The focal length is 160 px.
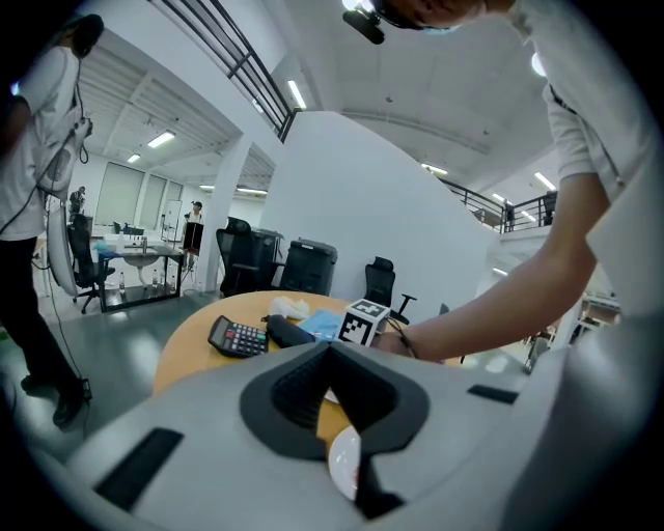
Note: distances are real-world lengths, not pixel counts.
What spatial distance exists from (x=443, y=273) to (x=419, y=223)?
2.860 feet

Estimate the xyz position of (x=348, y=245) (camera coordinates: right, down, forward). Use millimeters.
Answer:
(263, -297, 2378)

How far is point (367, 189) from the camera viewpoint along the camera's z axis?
2.31 meters

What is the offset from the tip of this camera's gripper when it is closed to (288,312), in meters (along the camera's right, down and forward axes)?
(-0.155, 0.116, 0.416)

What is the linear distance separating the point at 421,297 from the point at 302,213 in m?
2.35

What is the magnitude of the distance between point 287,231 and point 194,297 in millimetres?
1740

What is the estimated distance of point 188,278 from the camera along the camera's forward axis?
7.605 ft

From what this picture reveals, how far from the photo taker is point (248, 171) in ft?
10.38

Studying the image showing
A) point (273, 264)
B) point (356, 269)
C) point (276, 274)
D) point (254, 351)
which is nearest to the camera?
point (254, 351)

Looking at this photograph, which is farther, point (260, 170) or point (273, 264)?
point (260, 170)

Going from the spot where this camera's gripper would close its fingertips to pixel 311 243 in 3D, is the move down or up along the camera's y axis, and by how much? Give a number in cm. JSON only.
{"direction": "up", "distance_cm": 29.8}

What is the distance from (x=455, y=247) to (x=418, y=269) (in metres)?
0.75

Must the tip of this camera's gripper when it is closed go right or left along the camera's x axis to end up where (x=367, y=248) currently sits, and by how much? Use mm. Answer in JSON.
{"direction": "right", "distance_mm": 552}

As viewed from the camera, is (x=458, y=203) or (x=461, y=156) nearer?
(x=458, y=203)

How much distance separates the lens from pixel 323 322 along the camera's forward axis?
0.52 metres

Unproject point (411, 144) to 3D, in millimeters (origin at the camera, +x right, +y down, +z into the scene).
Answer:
(2028, -3032, 3119)

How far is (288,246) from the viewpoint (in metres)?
2.55

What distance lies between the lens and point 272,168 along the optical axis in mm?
2773

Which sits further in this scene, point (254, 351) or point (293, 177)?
point (293, 177)

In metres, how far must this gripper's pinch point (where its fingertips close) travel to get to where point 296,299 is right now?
0.70

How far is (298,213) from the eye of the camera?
2.52m

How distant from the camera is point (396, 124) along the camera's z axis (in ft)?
10.06

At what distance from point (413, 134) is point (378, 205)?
9.372 feet

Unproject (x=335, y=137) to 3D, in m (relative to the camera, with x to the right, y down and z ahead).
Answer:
(0.086, -2.316, 2.384)

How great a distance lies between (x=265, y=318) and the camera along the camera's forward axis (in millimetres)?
461

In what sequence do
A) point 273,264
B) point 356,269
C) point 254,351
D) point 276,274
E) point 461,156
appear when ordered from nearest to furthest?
point 254,351, point 273,264, point 276,274, point 356,269, point 461,156

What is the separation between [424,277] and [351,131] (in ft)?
9.36
